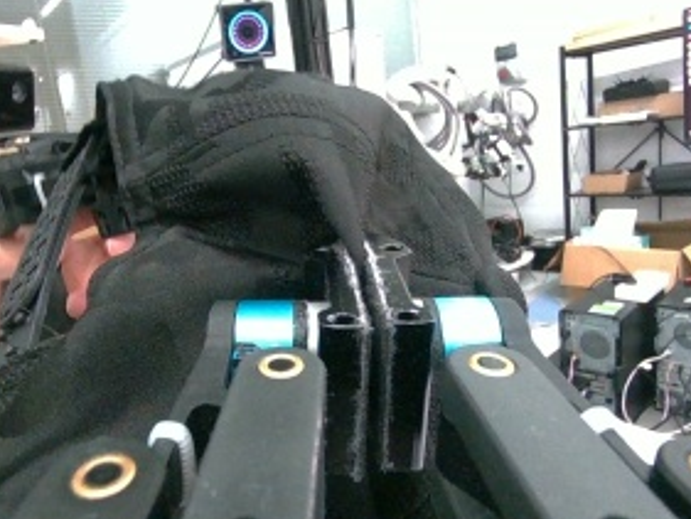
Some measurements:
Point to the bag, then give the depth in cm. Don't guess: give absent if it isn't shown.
(269, 163), 12.2 cm

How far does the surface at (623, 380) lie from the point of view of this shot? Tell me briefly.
The depth is 158.1 cm.

